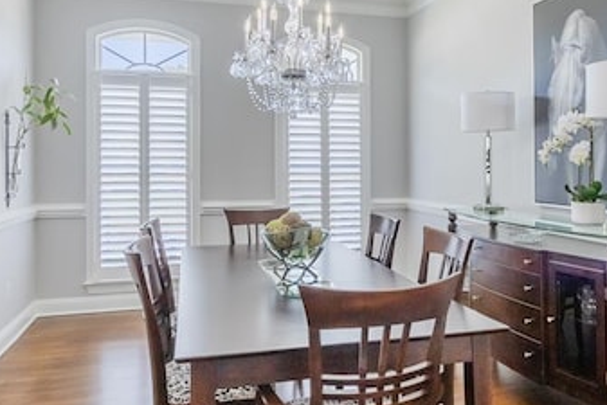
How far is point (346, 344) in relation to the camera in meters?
1.83

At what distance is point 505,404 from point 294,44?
233cm

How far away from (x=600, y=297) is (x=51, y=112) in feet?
13.4

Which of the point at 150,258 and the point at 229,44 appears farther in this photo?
the point at 229,44

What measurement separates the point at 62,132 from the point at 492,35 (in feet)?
12.5

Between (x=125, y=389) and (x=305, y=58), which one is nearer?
(x=305, y=58)

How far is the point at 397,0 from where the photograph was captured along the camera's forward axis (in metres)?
5.75

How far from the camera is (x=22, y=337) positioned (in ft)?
15.3

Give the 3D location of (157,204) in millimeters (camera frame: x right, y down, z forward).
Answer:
(-1347, -2, 5391)

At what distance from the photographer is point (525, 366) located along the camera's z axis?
3156 millimetres

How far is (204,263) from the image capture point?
3.19 meters

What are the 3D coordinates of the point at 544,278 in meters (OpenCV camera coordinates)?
(1.26, 0.39, 2.96)

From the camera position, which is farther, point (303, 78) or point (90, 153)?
point (90, 153)

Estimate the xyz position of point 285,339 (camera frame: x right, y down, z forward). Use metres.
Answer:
(-0.05, 0.43, 1.86)

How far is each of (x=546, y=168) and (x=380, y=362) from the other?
245 centimetres

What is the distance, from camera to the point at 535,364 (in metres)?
3.07

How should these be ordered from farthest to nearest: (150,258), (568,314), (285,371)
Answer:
(568,314), (150,258), (285,371)

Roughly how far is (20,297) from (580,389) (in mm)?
4189

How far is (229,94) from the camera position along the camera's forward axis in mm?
5484

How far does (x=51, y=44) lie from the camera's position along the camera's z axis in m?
5.12

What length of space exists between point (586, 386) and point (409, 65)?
3.83 meters

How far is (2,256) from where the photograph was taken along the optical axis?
14.3 ft

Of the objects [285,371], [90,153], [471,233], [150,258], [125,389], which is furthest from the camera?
[90,153]
